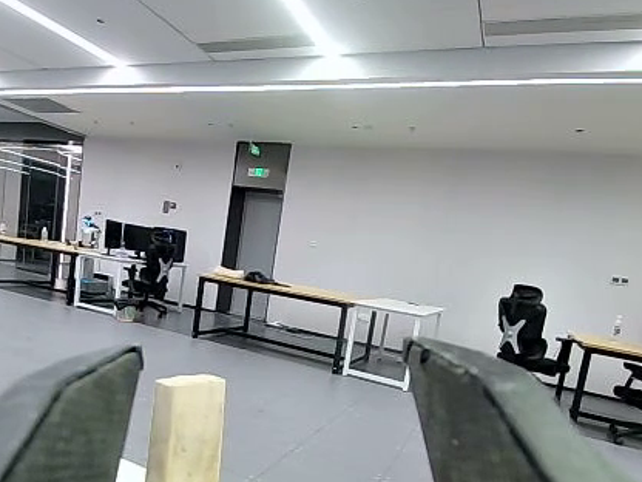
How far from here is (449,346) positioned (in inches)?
3.48

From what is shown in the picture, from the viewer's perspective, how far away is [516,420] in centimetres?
6.5

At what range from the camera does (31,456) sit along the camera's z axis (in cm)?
5.6

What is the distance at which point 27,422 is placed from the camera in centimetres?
5.9

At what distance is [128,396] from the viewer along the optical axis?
0.086 metres

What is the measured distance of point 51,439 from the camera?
0.200 feet
